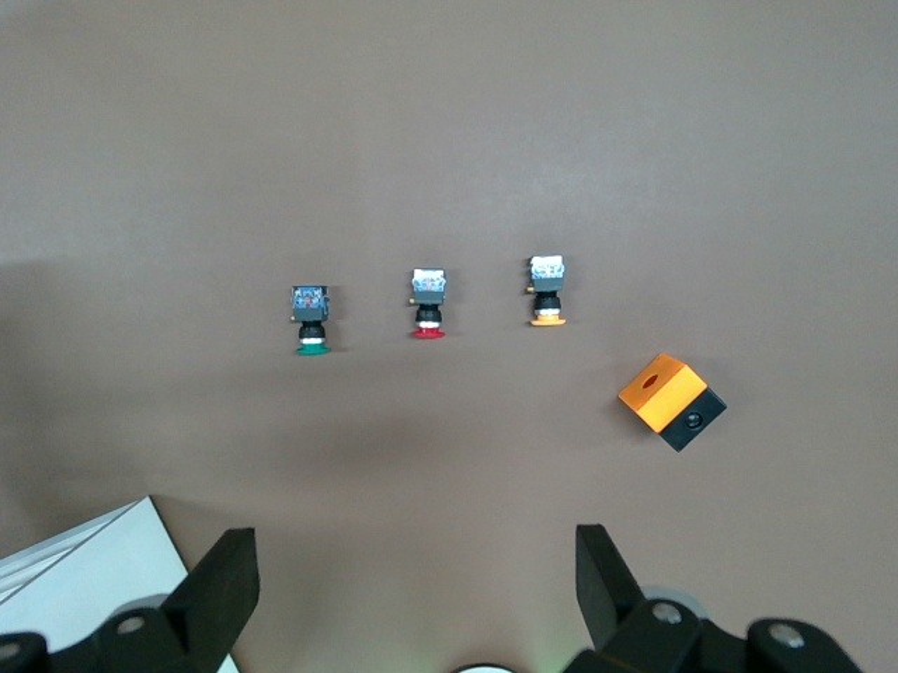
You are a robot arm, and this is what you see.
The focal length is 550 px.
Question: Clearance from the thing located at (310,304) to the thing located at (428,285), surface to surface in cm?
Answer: 10 cm.

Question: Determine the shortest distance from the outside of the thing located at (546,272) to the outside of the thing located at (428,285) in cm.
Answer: 10 cm.

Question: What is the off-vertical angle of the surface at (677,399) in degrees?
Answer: 86 deg.

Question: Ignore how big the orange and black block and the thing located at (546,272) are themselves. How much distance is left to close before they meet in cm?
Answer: 10 cm.

